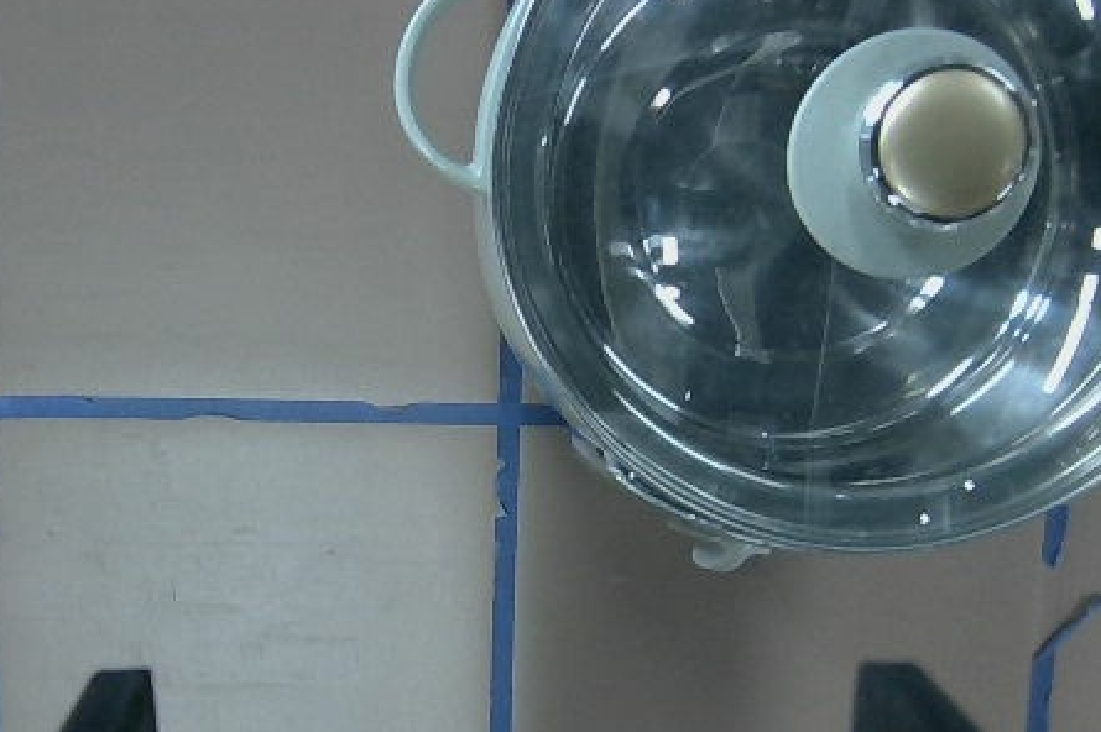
Q: Estimate the lid knob at (x=951, y=137)'s real width, not how big it looks in the image.
A: 0.038 m
Q: Along the viewing direction, how far away is the lid knob at (x=951, y=137)?
A: 0.297 m
